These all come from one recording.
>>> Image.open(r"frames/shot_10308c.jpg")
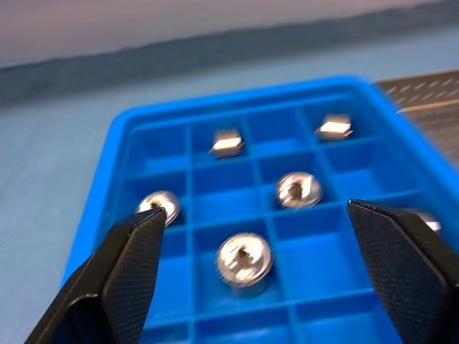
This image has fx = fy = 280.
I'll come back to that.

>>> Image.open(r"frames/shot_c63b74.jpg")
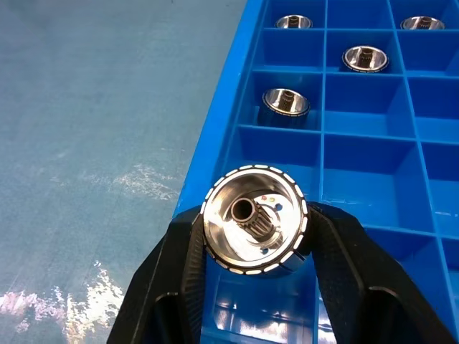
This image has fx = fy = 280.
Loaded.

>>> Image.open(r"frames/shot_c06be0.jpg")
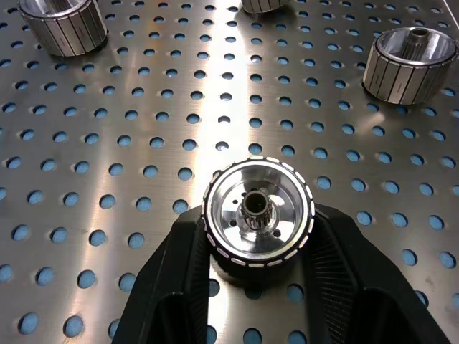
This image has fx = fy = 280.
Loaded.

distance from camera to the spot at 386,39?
144 millimeters.
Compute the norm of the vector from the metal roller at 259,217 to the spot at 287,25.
143 millimeters.
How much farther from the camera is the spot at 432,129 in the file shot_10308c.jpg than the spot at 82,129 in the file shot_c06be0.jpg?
141 millimeters.
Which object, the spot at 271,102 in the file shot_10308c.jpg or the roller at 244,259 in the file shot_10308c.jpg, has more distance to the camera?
The spot at 271,102 in the file shot_10308c.jpg.
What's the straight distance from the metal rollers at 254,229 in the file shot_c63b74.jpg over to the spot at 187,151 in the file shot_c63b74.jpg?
136 millimeters.
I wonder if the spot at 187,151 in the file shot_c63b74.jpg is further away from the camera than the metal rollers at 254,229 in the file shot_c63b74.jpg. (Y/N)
Y.
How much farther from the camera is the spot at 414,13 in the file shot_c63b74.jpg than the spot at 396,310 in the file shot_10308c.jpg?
164 millimeters.
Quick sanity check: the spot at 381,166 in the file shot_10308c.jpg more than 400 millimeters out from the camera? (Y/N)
N.
